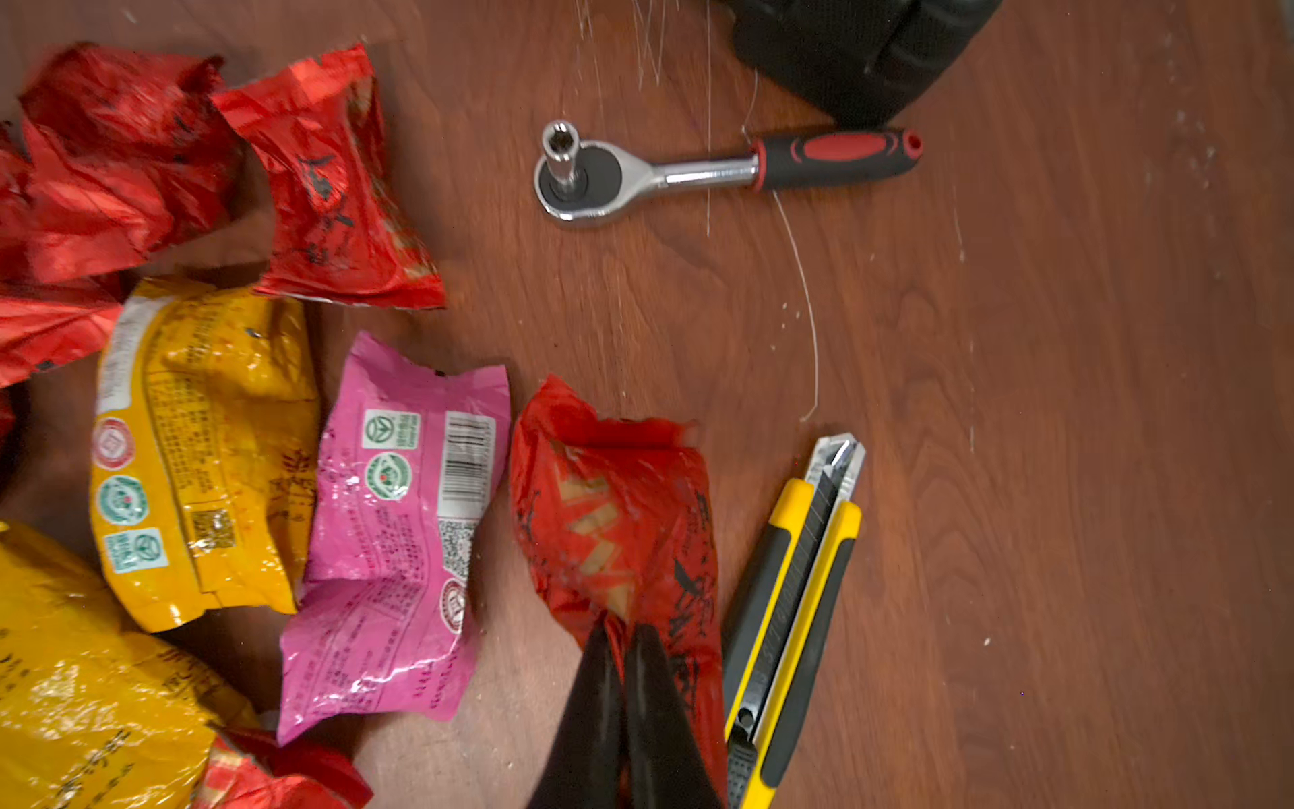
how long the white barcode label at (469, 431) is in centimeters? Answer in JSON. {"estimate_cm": 3.2}
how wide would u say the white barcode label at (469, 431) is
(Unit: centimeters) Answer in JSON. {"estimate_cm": 1.5}
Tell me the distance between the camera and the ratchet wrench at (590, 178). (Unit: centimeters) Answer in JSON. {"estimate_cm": 16.5}
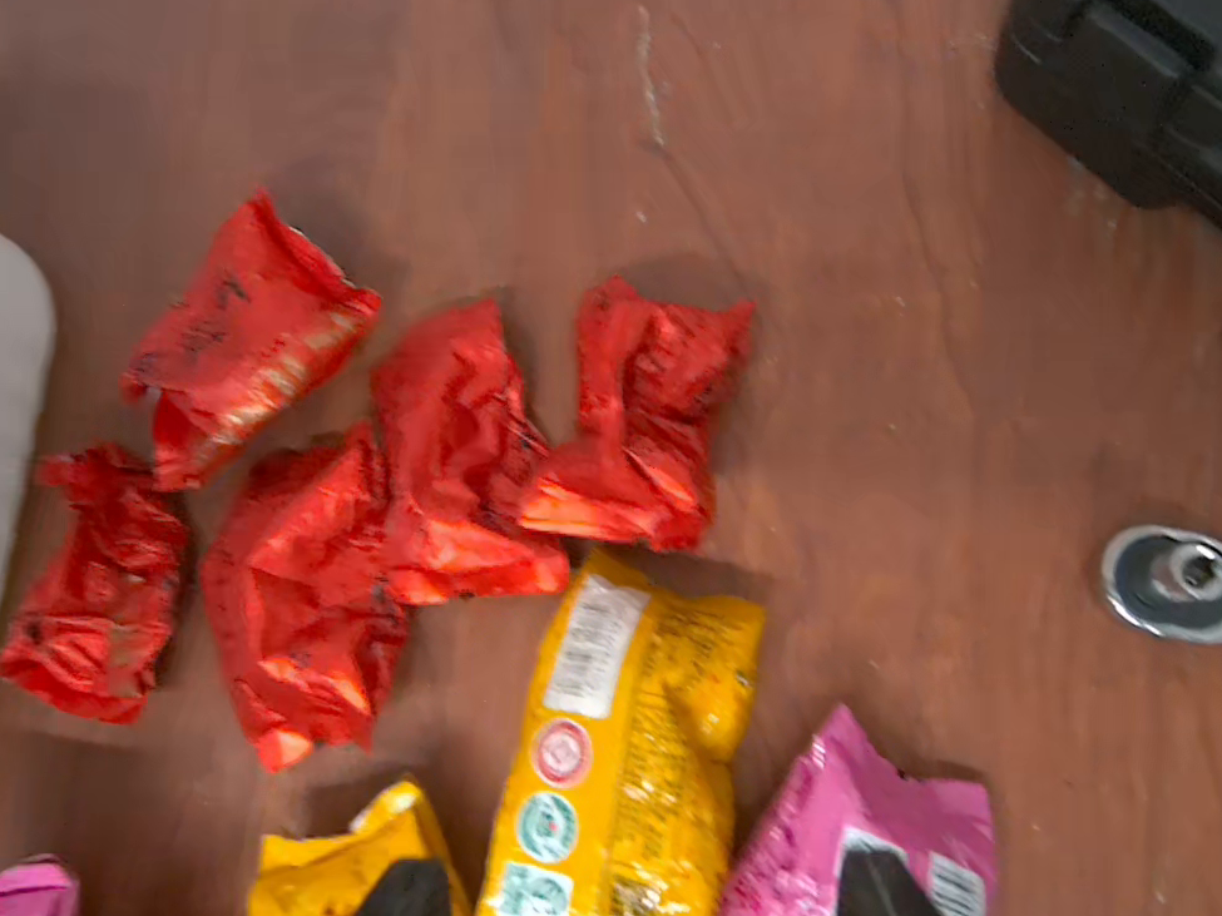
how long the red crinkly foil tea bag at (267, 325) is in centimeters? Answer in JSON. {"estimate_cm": 7.6}
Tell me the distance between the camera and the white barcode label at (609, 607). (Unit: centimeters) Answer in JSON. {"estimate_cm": 23.4}
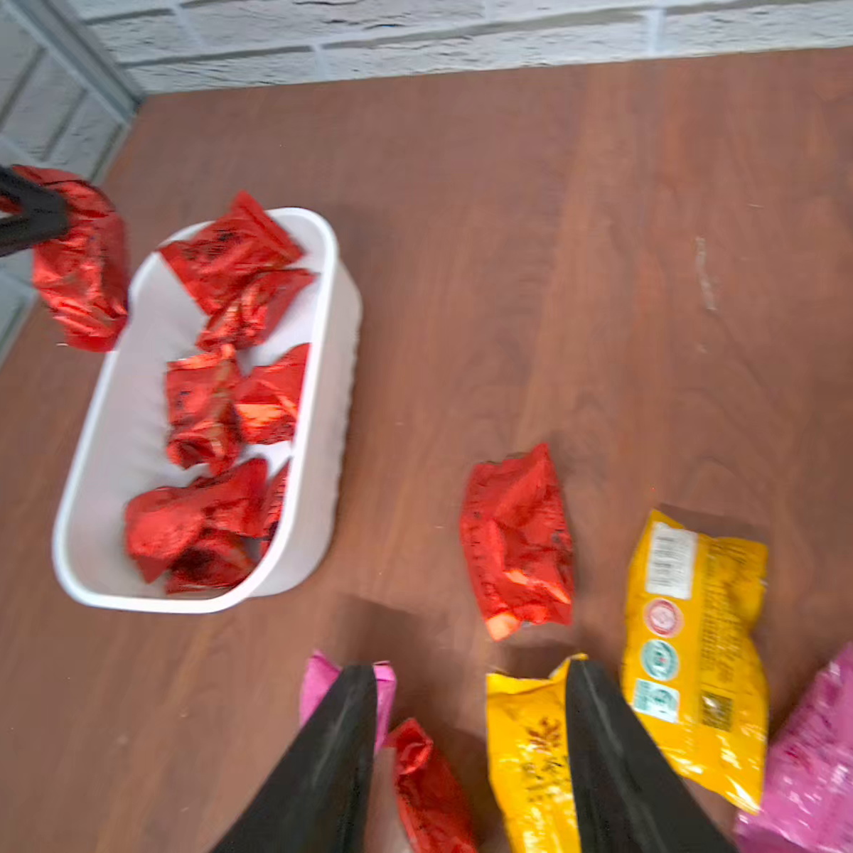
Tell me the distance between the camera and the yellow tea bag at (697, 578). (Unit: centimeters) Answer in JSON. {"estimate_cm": 21.8}
